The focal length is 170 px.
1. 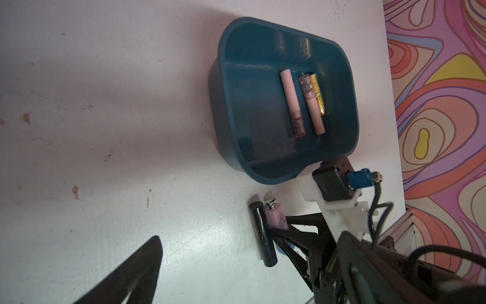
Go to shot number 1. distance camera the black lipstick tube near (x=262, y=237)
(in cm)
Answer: around 23.0 centimeters
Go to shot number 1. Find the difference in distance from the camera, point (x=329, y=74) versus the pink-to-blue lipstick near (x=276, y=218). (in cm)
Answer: around 6.3 centimeters
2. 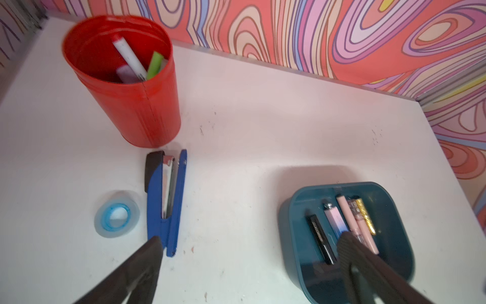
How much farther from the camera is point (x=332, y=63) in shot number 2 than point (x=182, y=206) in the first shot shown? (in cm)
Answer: 33.6 centimeters
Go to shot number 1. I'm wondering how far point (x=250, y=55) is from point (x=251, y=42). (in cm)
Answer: around 2.5 centimeters
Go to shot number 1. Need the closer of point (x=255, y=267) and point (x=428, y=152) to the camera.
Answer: point (x=255, y=267)
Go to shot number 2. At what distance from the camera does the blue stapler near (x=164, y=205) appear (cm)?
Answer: around 25.7 centimeters
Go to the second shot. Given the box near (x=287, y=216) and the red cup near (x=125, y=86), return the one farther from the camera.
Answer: the box
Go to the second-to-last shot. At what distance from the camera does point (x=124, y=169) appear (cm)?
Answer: around 16.3 centimeters
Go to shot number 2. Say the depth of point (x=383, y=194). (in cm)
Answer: around 34.3 centimeters
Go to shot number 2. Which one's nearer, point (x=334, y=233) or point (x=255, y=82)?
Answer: point (x=334, y=233)
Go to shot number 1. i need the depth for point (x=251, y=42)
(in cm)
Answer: around 19.8 centimeters
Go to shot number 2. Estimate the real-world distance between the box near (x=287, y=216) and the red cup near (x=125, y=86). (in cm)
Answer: around 26.9 centimeters
